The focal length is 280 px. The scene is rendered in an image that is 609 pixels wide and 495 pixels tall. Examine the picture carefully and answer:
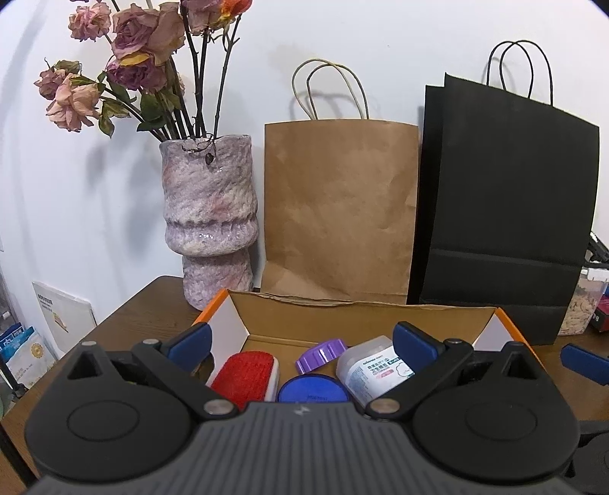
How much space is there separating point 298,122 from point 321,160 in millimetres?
61

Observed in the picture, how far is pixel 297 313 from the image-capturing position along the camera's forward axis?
1.026ft

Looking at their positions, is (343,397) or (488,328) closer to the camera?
(343,397)

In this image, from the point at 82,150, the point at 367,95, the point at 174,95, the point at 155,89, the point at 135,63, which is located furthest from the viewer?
the point at 82,150

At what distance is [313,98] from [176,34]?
21.4cm

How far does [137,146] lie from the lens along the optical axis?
1.429ft

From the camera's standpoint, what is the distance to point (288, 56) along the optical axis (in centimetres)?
33.7

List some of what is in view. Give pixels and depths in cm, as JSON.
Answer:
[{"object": "purple cap", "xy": [322, 352], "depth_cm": 25.4}, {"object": "black paper bag", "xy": [502, 213], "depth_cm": 26.1}, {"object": "brown paper bag", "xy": [339, 213], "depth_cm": 34.2}, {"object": "blue round lid", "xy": [314, 388], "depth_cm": 24.3}, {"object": "open cardboard box", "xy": [354, 318], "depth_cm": 30.4}, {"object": "red brush", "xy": [246, 375], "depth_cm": 22.2}]

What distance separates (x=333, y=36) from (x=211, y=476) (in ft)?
1.472

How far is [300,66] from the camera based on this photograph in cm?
31.3

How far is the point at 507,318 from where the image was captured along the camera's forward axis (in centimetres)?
24.8

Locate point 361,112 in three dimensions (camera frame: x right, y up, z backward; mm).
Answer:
(79, 194, -349)

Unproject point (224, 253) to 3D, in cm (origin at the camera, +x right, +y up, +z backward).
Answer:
(-9.7, 0.1, -34.2)

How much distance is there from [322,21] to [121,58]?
0.921ft

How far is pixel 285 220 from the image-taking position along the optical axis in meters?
0.374

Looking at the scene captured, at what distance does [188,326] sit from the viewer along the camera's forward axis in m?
0.353

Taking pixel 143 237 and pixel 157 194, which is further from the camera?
pixel 143 237

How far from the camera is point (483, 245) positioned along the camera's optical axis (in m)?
0.277
